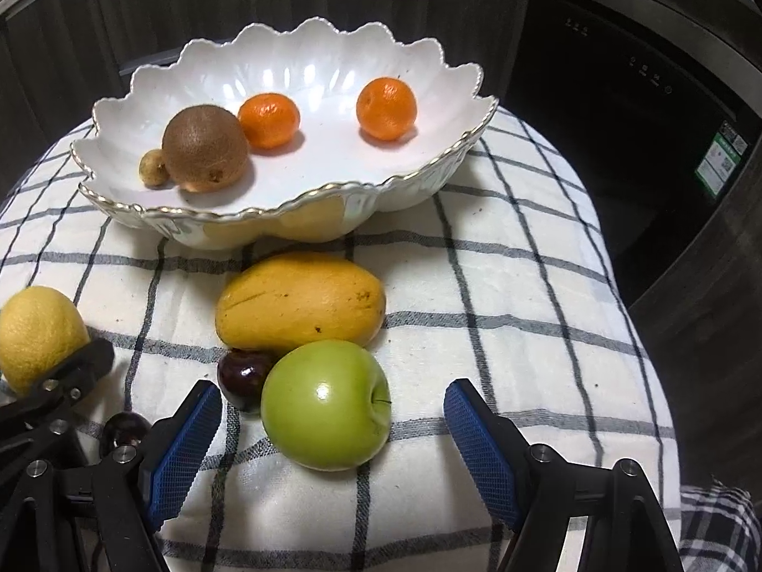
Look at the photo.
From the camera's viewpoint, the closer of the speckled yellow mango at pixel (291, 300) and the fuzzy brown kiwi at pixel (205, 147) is the speckled yellow mango.
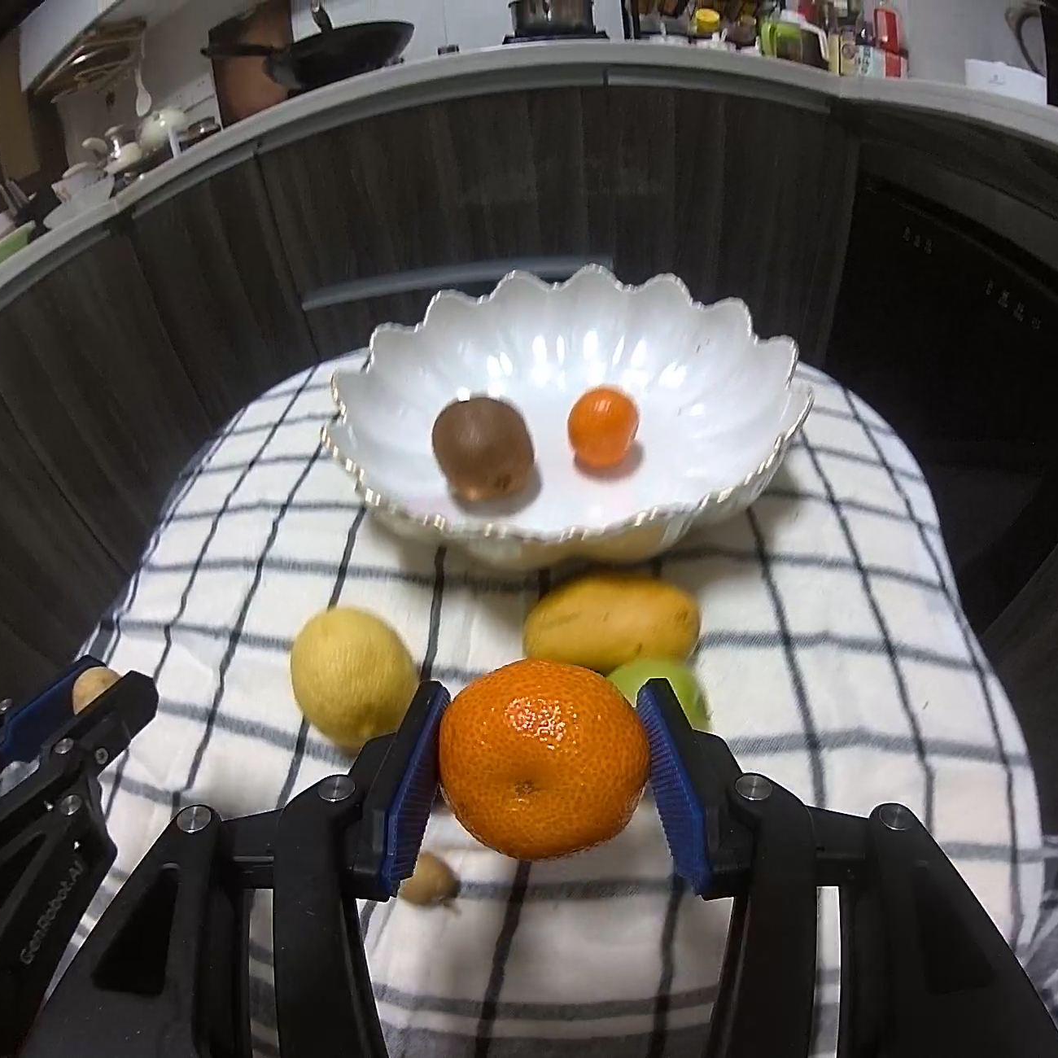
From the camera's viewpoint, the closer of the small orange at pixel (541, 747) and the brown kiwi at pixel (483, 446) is the small orange.
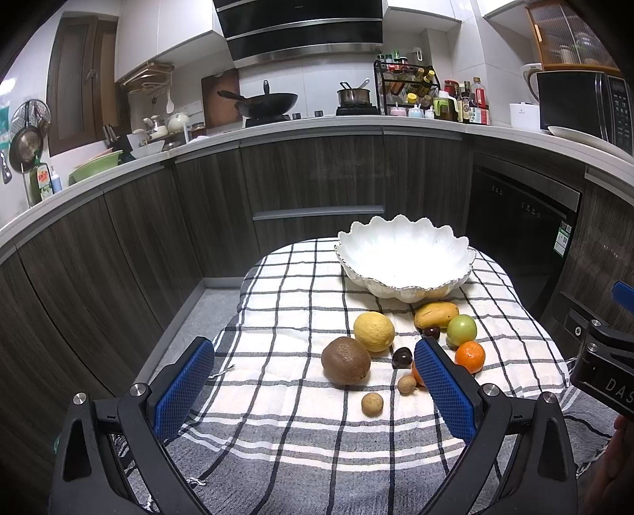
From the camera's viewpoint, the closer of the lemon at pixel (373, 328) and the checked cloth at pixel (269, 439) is the checked cloth.
